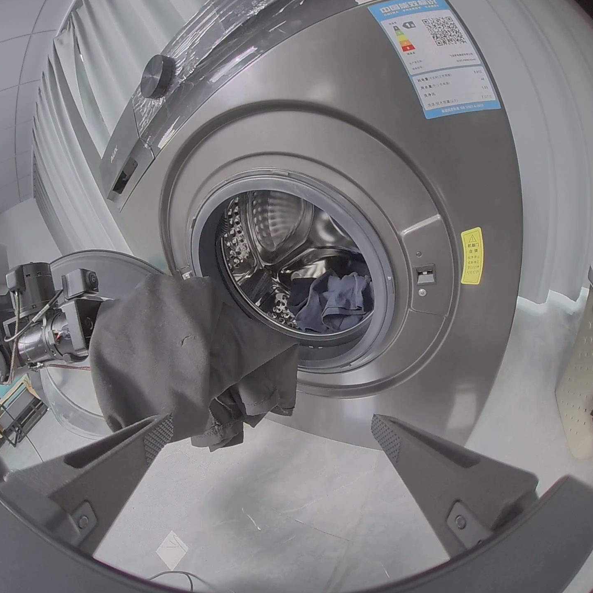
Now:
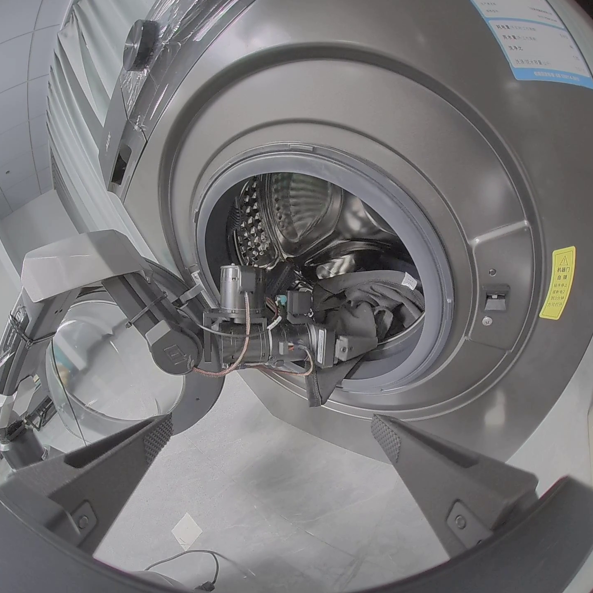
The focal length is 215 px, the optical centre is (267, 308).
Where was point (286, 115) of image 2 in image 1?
[269, 149]
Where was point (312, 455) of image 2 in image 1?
[295, 447]
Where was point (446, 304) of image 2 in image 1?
[387, 281]
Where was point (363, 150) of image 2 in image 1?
[322, 175]
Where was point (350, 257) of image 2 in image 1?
[321, 264]
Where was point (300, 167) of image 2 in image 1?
[278, 186]
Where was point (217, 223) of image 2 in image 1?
[209, 230]
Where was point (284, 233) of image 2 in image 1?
[262, 242]
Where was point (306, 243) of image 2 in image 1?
[282, 252]
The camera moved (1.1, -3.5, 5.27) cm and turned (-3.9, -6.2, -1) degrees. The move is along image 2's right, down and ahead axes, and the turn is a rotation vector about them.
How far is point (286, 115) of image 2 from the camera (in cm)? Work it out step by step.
In image 1: (269, 149)
Lens distortion: too large to triangulate
Estimated depth ≈ 12.2 cm
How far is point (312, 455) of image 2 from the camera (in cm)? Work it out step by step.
In image 1: (295, 447)
Lens distortion: too large to triangulate
Estimated depth ≈ 49.7 cm
